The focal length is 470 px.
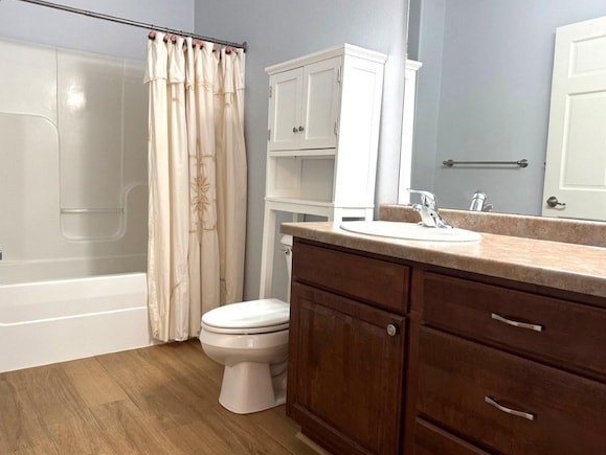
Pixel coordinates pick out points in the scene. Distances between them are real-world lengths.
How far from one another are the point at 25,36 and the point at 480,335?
3.17m

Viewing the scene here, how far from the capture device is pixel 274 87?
7.73 ft

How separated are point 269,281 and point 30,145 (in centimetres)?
182

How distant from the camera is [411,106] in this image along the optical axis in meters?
2.00

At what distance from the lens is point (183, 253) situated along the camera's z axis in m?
2.67

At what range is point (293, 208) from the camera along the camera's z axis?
7.56 ft

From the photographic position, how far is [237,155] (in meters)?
2.80

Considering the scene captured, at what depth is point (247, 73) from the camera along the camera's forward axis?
2858 millimetres

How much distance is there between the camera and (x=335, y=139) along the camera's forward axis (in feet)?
6.59

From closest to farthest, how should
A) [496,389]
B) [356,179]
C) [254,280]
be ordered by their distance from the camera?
[496,389], [356,179], [254,280]

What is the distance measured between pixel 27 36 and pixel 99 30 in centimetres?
44

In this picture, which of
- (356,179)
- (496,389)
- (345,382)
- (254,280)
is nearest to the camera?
(496,389)

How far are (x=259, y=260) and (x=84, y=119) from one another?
5.08 ft

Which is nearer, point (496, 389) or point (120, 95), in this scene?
point (496, 389)

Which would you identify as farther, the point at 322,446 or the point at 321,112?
the point at 321,112

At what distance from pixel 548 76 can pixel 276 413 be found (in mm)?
1675

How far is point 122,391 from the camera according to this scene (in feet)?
7.18

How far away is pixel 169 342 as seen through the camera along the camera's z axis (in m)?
2.81

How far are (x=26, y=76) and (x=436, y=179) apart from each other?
2.59 m

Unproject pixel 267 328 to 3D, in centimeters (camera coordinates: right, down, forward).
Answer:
(-15, 41, 194)

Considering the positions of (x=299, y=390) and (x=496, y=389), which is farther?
(x=299, y=390)

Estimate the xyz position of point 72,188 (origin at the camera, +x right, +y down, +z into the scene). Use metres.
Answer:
(-1.55, -0.26, 3.18)

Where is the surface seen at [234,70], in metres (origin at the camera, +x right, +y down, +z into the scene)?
(-0.40, -0.91, 2.74)
